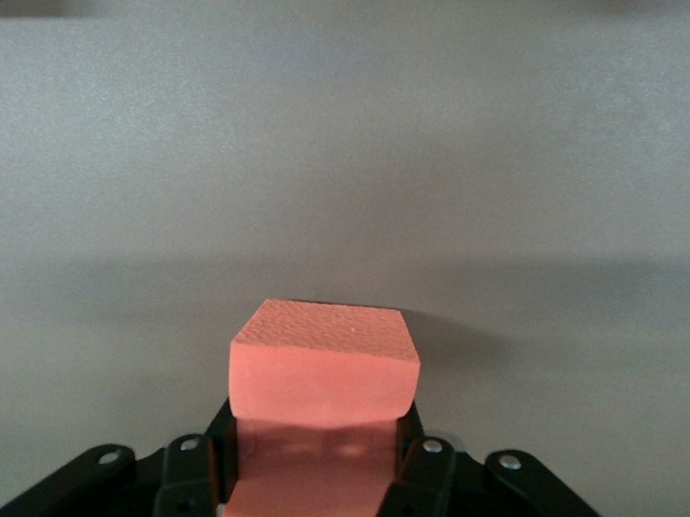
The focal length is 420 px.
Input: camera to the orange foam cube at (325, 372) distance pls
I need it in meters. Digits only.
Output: 0.128
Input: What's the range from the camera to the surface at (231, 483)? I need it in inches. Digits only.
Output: 5.0
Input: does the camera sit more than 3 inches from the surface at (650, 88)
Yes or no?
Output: yes
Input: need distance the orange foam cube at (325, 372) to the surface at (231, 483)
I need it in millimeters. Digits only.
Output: 45
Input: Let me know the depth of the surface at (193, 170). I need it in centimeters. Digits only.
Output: 18.4
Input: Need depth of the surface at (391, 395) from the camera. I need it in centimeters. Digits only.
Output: 13.0
